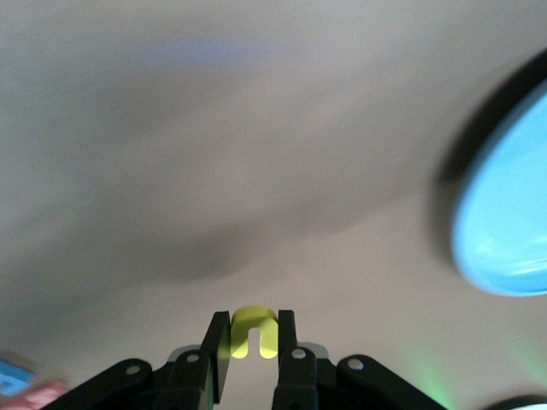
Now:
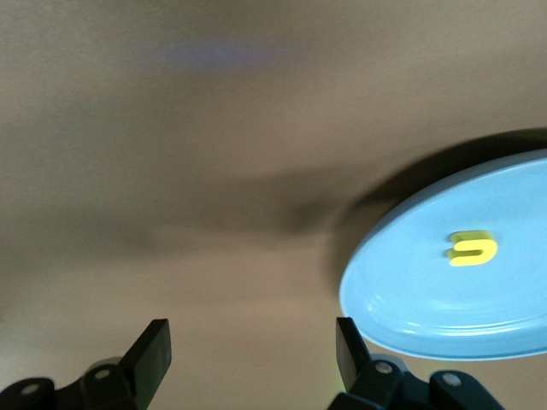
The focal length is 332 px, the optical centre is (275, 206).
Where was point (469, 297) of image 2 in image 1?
out of view
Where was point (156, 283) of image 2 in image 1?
[257, 290]
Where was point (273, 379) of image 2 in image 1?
hidden
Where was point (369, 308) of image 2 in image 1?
[480, 251]
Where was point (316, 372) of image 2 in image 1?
[416, 359]
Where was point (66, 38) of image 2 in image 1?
[192, 16]
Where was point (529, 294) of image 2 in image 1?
out of view
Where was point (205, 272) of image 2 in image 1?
[309, 261]
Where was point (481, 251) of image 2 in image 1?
out of view
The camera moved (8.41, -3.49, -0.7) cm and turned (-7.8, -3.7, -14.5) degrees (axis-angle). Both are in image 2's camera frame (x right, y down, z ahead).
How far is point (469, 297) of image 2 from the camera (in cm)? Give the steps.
In image 1: out of view, so can't triangulate
Depth ≈ 23.6 cm
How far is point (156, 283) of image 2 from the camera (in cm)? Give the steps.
In image 1: (257, 290)
Lens distortion: small
Without the rotation = (257, 290) rotated by (7.8, 3.7, 14.5) degrees = (264, 239)
Parallax in x = 264 − 156 = 108 px
Pixels from centre = 264 − 275 = -11 px
Depth = (focal length × move right − pixels from centre × move ahead) / parallax = (332 × 8.41 − (-11) × (-0.7)) / 108 = (2792.12 − 7.7) / 108 = 2784.42 / 108 = 25.8 cm
